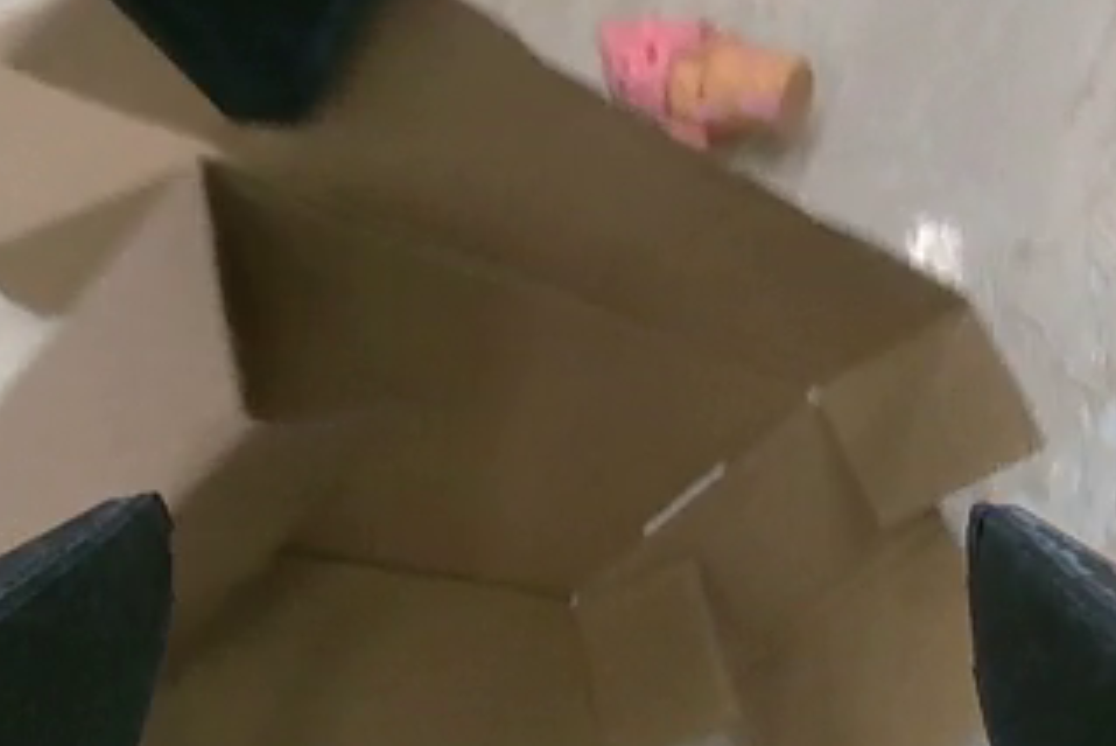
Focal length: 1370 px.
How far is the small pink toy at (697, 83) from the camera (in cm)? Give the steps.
Actual size: about 7.2 cm
Endpoints: (599, 45), (798, 122)
Size in pixels = sqrt((798 - 599)^2 + (122 - 45)^2) = 213 px
Depth = focal length * actual size / size in pixels = 1370 * 7.2 / 213 = 46.3 cm
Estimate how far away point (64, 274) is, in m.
0.479
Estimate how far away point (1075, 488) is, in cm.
38.9
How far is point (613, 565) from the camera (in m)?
0.364
